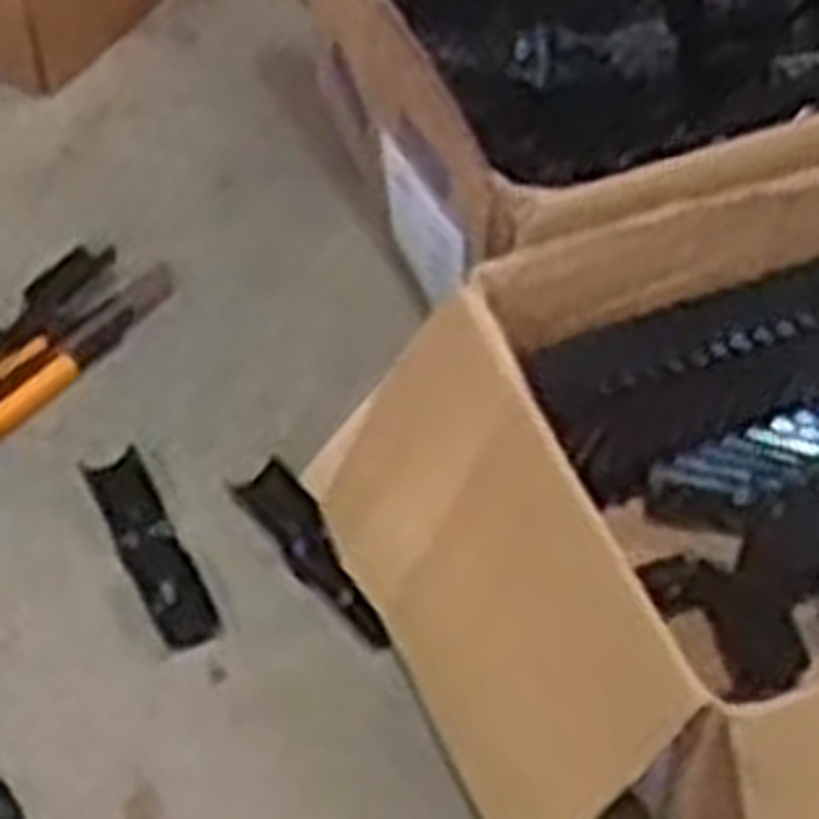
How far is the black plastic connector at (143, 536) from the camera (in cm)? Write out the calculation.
Edges: (106, 462), (200, 645)
Actual size ≈ 10.3 cm
Apparent size = √((200 − 106)² + (645 − 462)²) = 206 px
Focal length ≈ 2080 px
Distance = focal length × actual size ÷ apparent size = 2080 × 10.3 ÷ 206 = 104.0 cm
